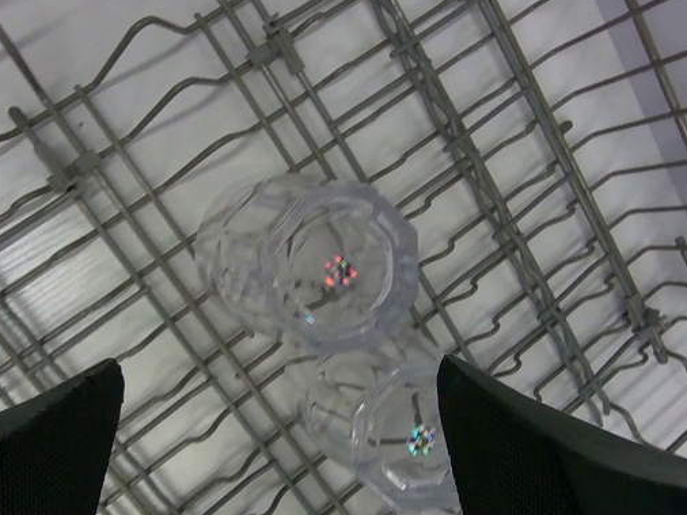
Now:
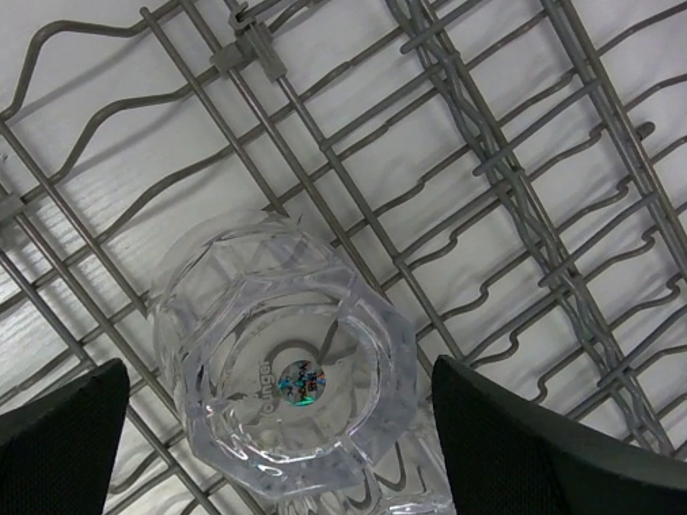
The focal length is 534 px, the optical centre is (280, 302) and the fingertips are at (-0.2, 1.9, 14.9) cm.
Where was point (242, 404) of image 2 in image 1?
[301, 289]
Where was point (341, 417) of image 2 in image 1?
[366, 301]
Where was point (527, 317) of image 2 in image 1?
[483, 266]
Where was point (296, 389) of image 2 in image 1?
[337, 279]
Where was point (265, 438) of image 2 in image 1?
[315, 313]
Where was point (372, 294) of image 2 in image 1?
[390, 210]
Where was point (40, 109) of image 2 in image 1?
[113, 86]
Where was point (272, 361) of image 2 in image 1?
[321, 258]
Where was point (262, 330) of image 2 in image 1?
[315, 235]
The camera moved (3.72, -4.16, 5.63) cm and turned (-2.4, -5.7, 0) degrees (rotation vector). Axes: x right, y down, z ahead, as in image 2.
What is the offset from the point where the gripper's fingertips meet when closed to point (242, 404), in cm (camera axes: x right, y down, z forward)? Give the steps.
Match in image 1: (301, 289)
Lens distortion: small
With the camera's turn undone = (301, 289) rotated by (2.4, 5.7, 0) degrees = (355, 266)
Shift in y = 266 - 404 = -138 px
Pixels from centre = 266 - 302 = -36 px
Depth = (focal length · move down - pixels from centre · move ahead) / shift = (534 · (-4.16) - (-36) · 5.63) / (-138) = (-2221.44 - (-202.68)) / (-138) = -2018.76 / (-138) = 14.6 cm
Right of the camera = (x - centre x) · depth / focal length = (242 - 280) · 14.6 / 534 = -1.0 cm
Down from the camera = (y - centre y) · depth / focal length = (404 - 302) · 14.6 / 534 = 2.8 cm
From the fingertips = (right, down, depth) - fingertips = (-1.0, 2.8, 14.6) - (-0.2, 1.9, 14.9) = (-0.8, 0.9, -0.3) cm
Would closing now pinch that exact spot? yes
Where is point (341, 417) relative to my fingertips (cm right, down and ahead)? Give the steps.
Match in image 1: (366, 301)
Lens distortion: small
With the camera's turn undone = (366, 301) rotated by (2.4, 5.7, 0) degrees = (422, 278)
Shift in y = 278 - 417 = -139 px
Pixels from centre = 278 - 302 = -24 px
Depth = (focal length · move down - pixels from centre · move ahead) / shift = (534 · (-4.16) - (-24) · 5.63) / (-139) = (-2221.44 - (-135.12)) / (-139) = -2086.32 / (-139) = 15.0 cm
Right of the camera = (x - centre x) · depth / focal length = (341 - 280) · 15.0 / 534 = 1.7 cm
Down from the camera = (y - centre y) · depth / focal length = (417 - 302) · 15.0 / 534 = 3.2 cm
From the fingertips = (right, down, depth) - fingertips = (1.7, 3.2, 15.0) - (-0.2, 1.9, 14.9) = (1.9, 1.3, 0.1) cm
Would closing now pinch that exact spot? yes
